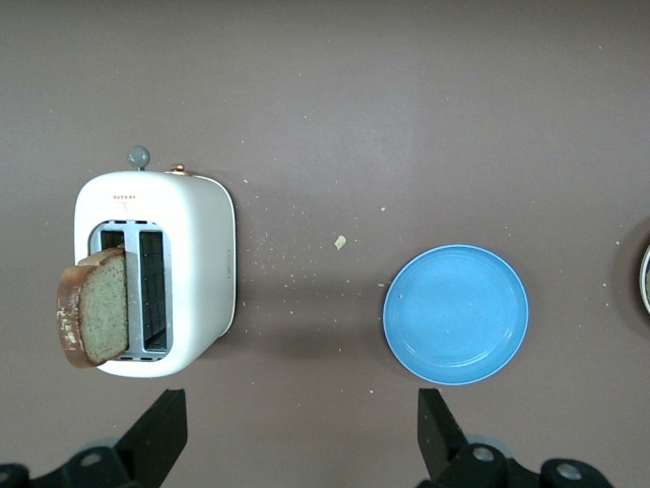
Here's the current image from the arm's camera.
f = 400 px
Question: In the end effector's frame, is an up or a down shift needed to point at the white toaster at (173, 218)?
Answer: up

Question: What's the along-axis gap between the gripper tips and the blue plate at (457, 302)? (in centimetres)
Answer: about 38.6 centimetres

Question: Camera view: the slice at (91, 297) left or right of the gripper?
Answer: left

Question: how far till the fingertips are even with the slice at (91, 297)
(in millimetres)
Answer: about 193 millimetres

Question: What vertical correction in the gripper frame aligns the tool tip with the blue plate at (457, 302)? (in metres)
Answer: down 0.048 metres

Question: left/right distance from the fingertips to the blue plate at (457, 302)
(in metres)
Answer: right 0.191 metres

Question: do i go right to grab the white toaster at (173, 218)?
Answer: no

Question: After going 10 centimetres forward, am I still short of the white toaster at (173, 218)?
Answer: yes

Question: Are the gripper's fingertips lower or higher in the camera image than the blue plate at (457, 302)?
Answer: lower

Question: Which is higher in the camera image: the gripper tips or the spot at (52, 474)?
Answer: the gripper tips

